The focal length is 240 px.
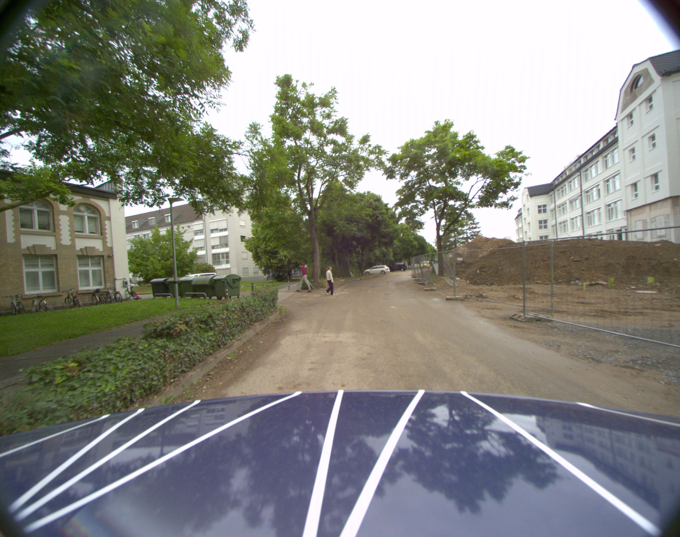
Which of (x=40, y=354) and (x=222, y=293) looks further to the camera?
(x=222, y=293)

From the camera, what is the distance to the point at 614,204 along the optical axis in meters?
36.1

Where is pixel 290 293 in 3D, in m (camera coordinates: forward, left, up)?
(16.57, 3.56, -1.55)

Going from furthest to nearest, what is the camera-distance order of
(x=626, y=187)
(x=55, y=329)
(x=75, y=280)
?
(x=626, y=187), (x=75, y=280), (x=55, y=329)

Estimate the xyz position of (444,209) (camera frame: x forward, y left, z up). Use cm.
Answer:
(1769, -764, 456)

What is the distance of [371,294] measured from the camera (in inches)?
562

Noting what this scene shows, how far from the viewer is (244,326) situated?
5505mm

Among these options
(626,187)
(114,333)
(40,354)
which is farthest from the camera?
(626,187)

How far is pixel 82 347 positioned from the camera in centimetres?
539

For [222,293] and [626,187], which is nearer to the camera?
[222,293]

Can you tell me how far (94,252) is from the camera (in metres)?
16.0

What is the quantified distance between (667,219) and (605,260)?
21.2 metres

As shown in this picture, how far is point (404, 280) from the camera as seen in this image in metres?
22.2

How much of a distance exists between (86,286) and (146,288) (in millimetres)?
15415

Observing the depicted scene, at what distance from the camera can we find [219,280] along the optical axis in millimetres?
12823

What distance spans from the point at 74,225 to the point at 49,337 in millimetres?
13730

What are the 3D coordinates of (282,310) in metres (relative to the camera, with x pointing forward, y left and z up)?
(10.07, 2.46, -1.67)

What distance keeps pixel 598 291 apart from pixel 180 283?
824 inches

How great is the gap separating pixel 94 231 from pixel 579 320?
25.8 meters

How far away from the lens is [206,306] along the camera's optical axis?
11.5 m

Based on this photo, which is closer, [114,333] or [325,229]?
[114,333]

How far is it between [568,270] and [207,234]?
51.1 m

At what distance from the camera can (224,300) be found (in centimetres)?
1280
